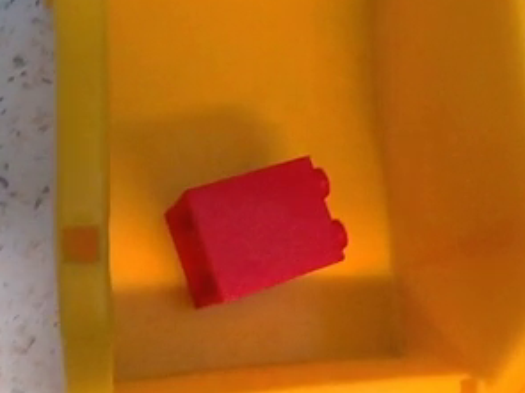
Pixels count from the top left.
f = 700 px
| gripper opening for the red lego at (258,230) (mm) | 31 |
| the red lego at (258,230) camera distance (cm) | 19 |
